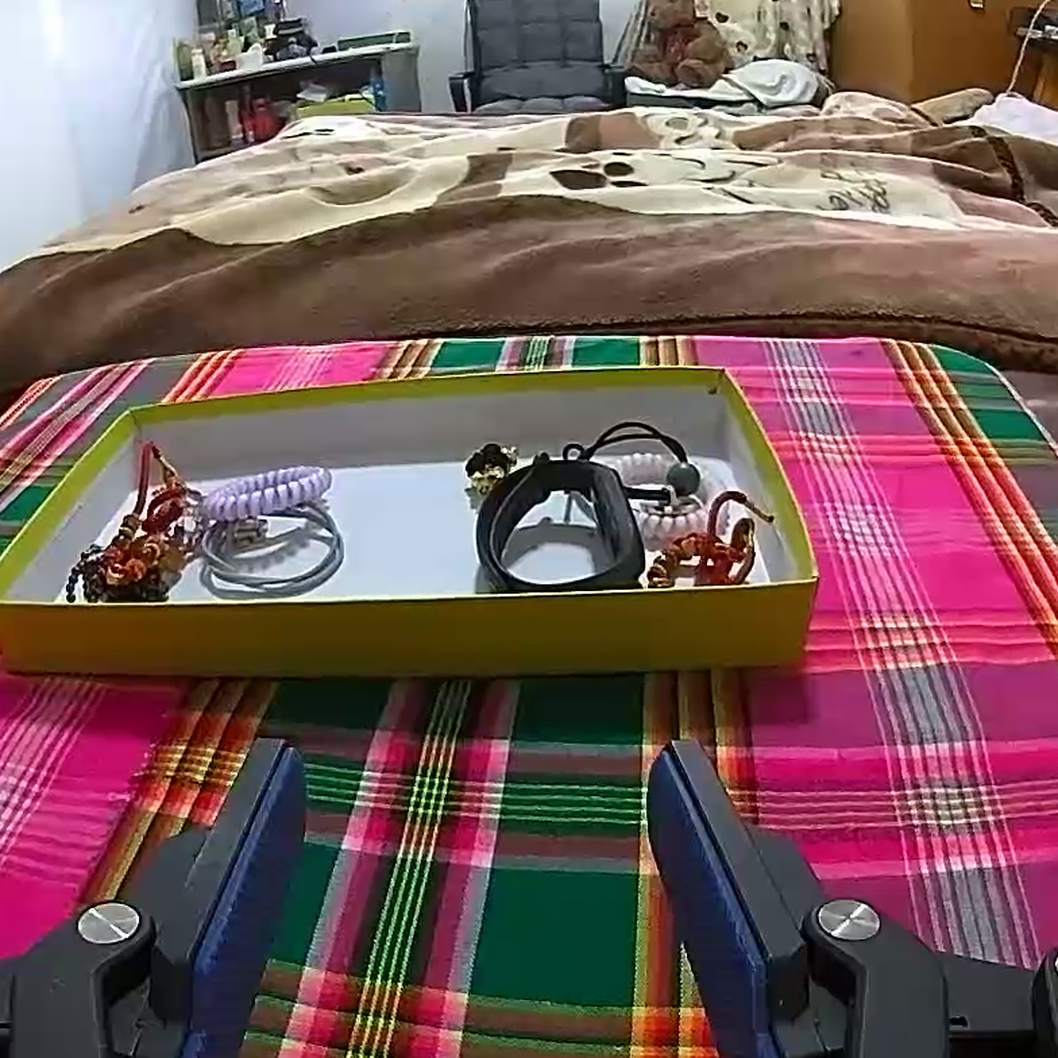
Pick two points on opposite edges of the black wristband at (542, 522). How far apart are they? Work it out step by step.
Actual size ≈ 5.6 cm
Endpoints: (477, 522), (636, 522)
Size in pixels = 636 - 477 = 159 px
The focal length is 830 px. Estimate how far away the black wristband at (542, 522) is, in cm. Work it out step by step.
Depth = focal length * actual size / size in pixels = 830 * 5.6 / 159 = 29.2 cm
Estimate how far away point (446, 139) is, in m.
1.400
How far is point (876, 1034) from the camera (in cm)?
5.8
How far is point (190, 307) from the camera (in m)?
0.779
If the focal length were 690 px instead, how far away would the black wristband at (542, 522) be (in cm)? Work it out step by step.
Depth = focal length * actual size / size in pixels = 690 * 5.6 / 159 = 24.3 cm
